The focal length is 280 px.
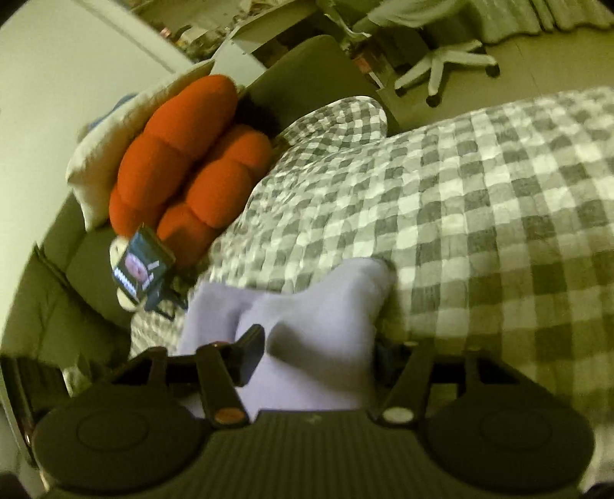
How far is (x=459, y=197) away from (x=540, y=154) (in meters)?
0.069

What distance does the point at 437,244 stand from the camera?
0.161 meters

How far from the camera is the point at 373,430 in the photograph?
51 mm

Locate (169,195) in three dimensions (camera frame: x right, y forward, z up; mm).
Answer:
(-251, 444, 120)

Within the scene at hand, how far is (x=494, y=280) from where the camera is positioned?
0.123m

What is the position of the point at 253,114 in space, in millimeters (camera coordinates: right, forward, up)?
(-124, 520, 306)

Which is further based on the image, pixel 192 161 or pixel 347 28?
pixel 347 28

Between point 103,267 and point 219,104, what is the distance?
54.4cm

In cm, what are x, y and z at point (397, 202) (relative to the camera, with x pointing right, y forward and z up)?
(6.3, 20.5, 4.6)

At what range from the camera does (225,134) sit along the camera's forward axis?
48.1cm

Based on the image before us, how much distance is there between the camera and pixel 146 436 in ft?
0.141

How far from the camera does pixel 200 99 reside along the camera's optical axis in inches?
15.53

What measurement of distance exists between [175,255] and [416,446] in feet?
1.476

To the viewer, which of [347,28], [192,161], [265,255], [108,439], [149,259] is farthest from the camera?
[347,28]

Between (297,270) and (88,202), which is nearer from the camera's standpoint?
(297,270)

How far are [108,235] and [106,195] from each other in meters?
0.239

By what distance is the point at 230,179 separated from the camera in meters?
0.426

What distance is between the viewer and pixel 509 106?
18.3 cm

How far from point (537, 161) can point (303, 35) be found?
1.745 m

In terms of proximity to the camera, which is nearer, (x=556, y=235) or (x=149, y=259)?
(x=556, y=235)

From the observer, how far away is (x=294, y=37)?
1.264 metres

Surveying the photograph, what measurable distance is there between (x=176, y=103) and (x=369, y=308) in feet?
1.487

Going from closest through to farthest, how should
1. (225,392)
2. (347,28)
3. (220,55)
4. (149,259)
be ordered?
(225,392) → (149,259) → (220,55) → (347,28)
